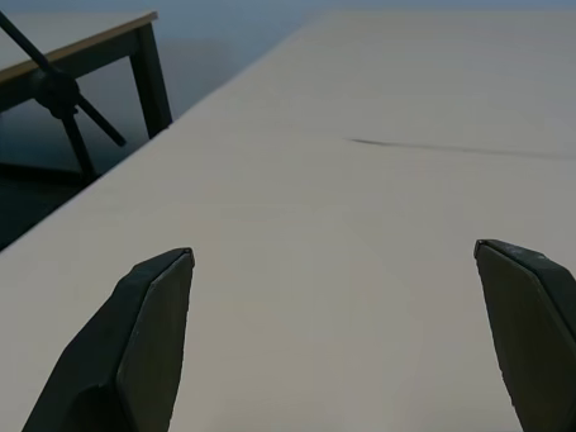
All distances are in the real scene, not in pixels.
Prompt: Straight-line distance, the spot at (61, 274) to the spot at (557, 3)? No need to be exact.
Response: roughly 107 cm

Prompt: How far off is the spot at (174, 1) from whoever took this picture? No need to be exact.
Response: roughly 152 cm

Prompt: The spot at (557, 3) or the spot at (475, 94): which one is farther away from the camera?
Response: the spot at (557, 3)

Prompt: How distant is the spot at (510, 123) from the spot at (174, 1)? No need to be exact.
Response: roughly 131 cm

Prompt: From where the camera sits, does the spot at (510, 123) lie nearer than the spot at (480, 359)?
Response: no

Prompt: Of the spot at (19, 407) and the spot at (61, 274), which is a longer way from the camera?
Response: the spot at (61, 274)

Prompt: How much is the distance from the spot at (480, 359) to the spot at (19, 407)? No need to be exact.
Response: roughly 21 cm

